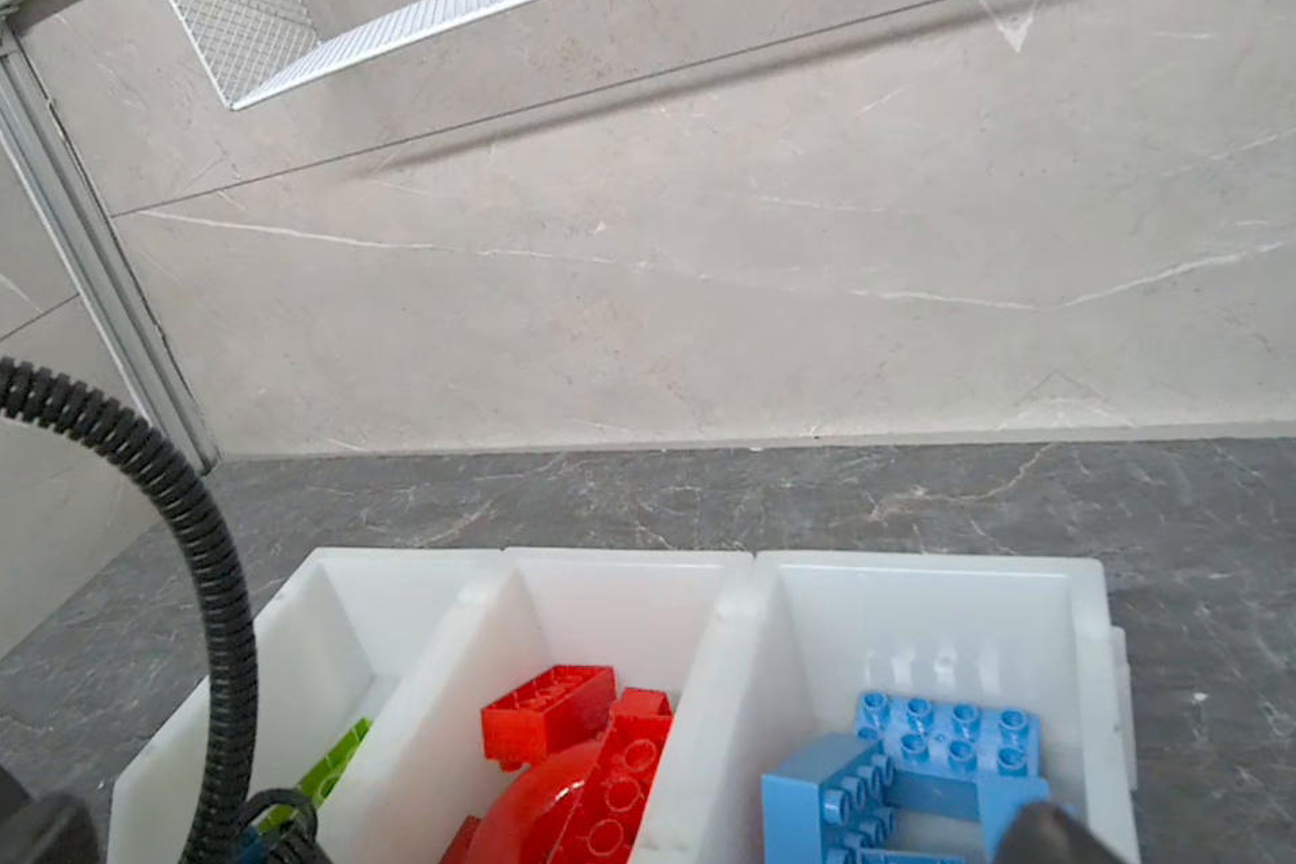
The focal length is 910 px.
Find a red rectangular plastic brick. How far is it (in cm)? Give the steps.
Position in the image: (547, 715)
Opposite edges: (484, 740), (613, 684)
Size in pixels = √((613 - 484)² + (740 - 684)²) = 141 px
True size ≈ 6.2 cm
Depth = focal length · true size / size in pixels = 910 · 6.2 / 141 = 40.0 cm
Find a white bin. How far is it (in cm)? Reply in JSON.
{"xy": [963, 642], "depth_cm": 32.9}
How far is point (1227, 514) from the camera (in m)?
0.407
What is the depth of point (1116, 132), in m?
0.446
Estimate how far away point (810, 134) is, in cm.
51.3
